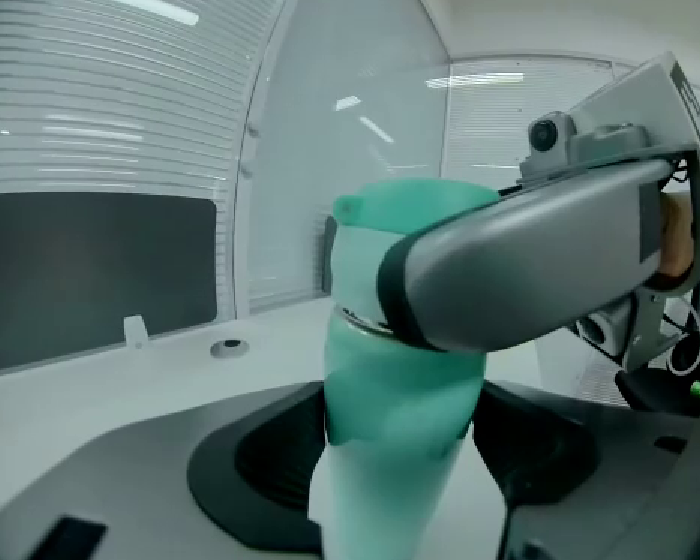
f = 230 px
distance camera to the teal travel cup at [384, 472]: 2.6 inches
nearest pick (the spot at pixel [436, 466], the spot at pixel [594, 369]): the spot at pixel [436, 466]
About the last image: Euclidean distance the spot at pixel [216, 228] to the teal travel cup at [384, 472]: 20.2 inches
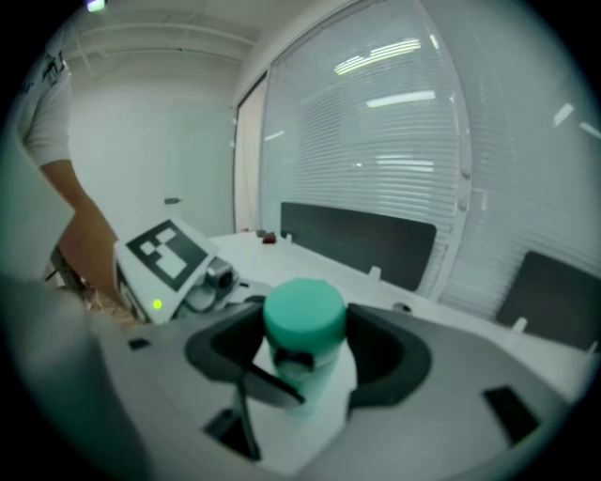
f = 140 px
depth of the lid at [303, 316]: 3.4 inches
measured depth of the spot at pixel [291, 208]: 31.7 inches
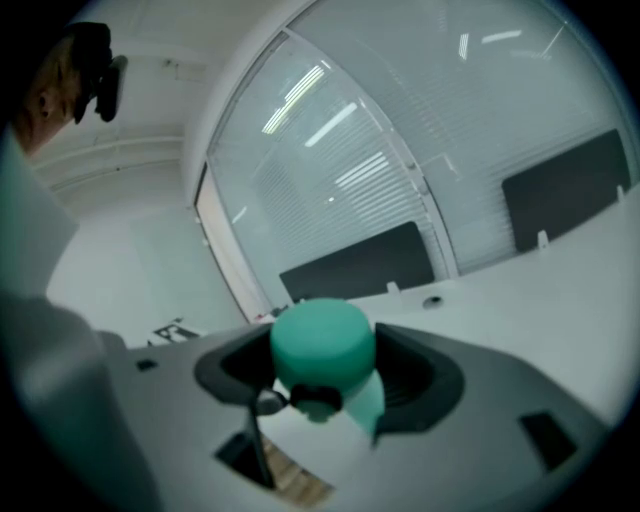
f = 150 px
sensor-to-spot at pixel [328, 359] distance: 2.5 inches
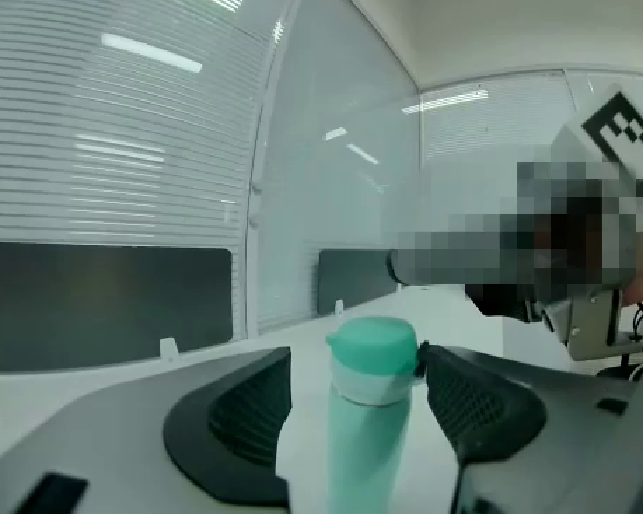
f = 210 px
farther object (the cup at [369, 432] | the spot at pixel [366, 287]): the spot at pixel [366, 287]
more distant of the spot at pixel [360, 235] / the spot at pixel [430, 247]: the spot at pixel [360, 235]
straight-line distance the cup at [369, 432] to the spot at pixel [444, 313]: 34.9 inches
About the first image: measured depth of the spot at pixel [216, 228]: 17.8 inches
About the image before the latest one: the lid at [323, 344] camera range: 2.7 inches
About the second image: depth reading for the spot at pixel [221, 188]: 68.6 inches
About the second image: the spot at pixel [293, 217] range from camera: 31.8 inches
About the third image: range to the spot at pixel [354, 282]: 25.2 inches
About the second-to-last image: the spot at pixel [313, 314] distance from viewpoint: 3.3 inches
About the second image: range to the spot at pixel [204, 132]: 55.0 inches
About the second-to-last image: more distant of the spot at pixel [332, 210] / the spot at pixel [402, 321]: the spot at pixel [332, 210]
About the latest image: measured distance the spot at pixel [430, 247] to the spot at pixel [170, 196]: 21.4 inches
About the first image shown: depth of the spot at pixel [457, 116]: 48.2 inches
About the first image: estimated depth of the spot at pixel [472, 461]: 6.8 inches
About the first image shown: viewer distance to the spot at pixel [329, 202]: 26.9 inches
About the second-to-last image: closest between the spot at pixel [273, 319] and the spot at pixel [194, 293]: the spot at pixel [273, 319]
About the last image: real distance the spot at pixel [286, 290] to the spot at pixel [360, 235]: 17.3 inches
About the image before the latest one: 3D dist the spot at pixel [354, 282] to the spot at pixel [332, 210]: 12.9 inches
